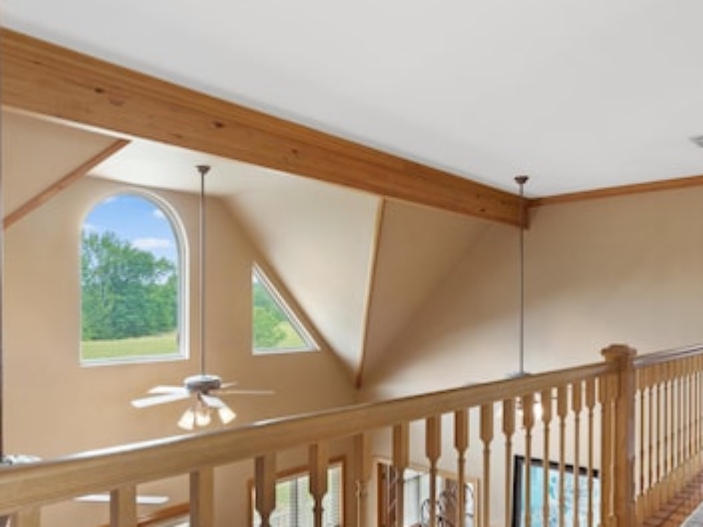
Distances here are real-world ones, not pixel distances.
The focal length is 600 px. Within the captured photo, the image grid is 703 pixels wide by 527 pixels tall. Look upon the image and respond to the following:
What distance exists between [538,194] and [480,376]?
2137 millimetres

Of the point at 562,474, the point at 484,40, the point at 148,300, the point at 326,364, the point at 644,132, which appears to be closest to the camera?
the point at 562,474

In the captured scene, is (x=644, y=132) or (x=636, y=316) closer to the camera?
(x=644, y=132)

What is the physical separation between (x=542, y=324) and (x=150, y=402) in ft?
13.8

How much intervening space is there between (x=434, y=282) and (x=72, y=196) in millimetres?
3987

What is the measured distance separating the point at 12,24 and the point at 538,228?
5245 millimetres

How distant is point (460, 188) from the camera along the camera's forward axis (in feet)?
18.5

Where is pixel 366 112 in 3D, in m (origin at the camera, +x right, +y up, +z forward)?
(0.09, 0.92, 3.84)

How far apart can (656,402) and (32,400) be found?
4.51 m

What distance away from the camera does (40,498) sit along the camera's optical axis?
851 millimetres

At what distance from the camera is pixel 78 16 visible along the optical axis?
2.67 meters

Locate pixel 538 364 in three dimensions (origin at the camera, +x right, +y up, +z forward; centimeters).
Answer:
(203, -112, 643)

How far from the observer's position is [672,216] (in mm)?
5716

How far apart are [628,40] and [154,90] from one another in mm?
2377

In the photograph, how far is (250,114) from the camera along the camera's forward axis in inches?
149

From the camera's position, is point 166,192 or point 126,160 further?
point 166,192

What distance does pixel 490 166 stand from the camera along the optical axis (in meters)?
5.24

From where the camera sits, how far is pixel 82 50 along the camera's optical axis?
2.98 meters

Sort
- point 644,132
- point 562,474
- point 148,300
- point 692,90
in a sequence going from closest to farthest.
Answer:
point 562,474
point 692,90
point 644,132
point 148,300

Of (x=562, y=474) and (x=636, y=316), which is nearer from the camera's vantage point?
(x=562, y=474)

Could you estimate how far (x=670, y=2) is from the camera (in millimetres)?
2528

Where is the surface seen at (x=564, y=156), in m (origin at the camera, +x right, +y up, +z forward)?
(1.70, 0.83, 4.88)

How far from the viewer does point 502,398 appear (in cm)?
182
